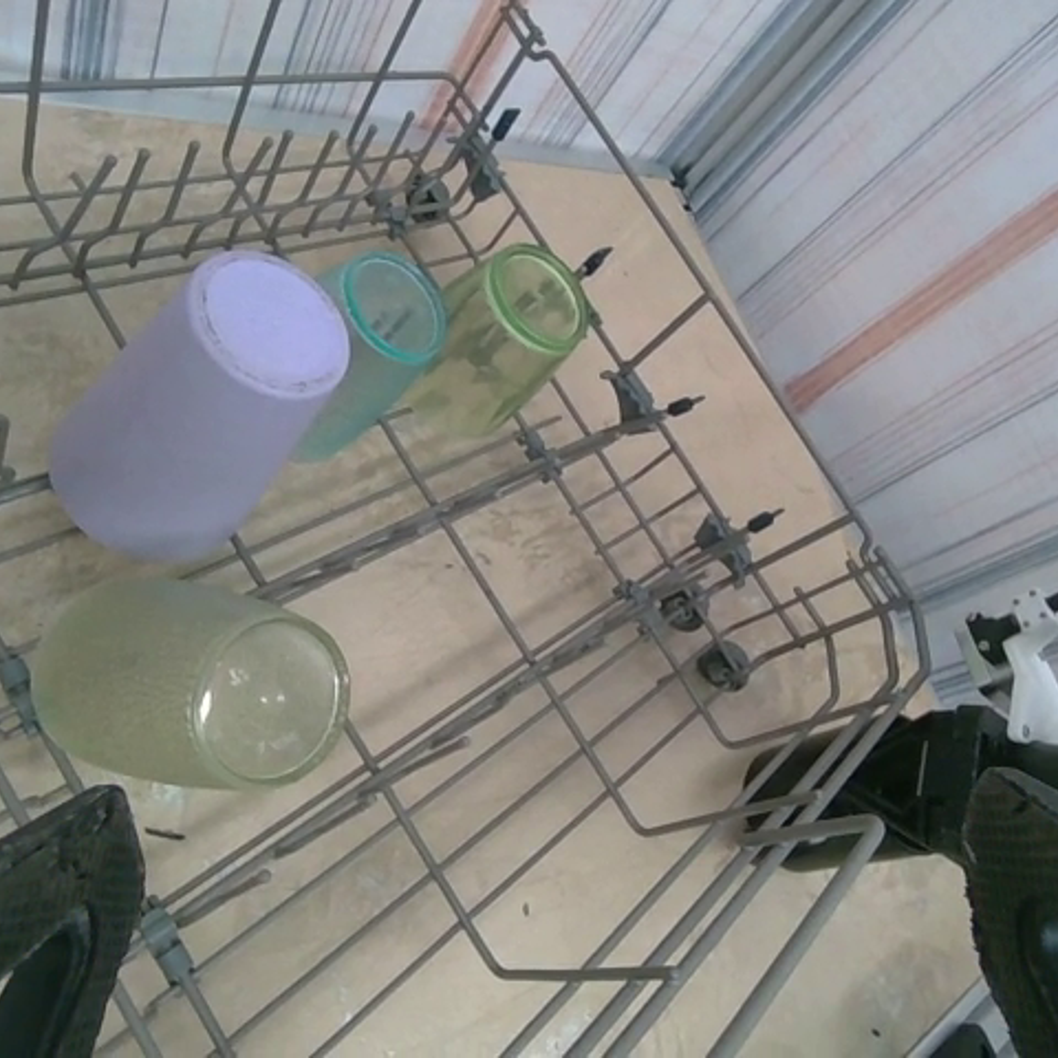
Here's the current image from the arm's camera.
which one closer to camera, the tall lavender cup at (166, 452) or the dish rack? The tall lavender cup
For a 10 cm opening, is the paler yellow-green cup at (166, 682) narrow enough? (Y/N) Y
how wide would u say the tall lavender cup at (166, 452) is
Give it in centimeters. About 7.0 cm
